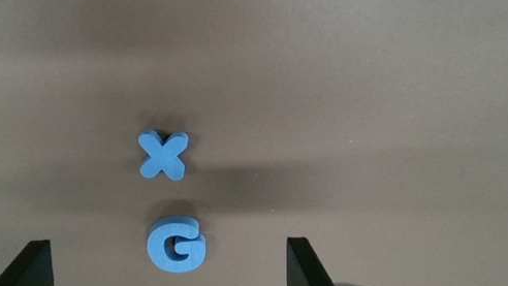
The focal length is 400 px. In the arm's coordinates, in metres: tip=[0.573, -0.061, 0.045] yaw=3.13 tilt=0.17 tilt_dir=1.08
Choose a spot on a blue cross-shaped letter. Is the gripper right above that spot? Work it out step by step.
Blue cross-shaped letter: at (164, 160)
Going straight down, the gripper lands at: (181, 188)
Error right in the picture: about -0.007 m
Error up in the picture: about 0.019 m
Picture right, in the arm's axes = (cos(yaw), sin(yaw)) = (cos(3.13), sin(3.13)) = (-1.000, 0.012)
Picture up, in the arm's axes = (-sin(yaw), cos(yaw)) = (-0.012, -1.000)
Move = error right * picture right + error up * picture up = -0.007 * (-1.000, 0.012) + 0.019 * (-0.012, -1.000) = (0.007, -0.019) m
Target = tip + move = (0.573, -0.061) + (0.007, -0.019) = (0.580, -0.080) m
Distance to move = sqrt(0.007^2 + (-0.019)^2) = 0.02025 m
Lined up (within 0.02 m)? 0.02025 >= 0.02, so no
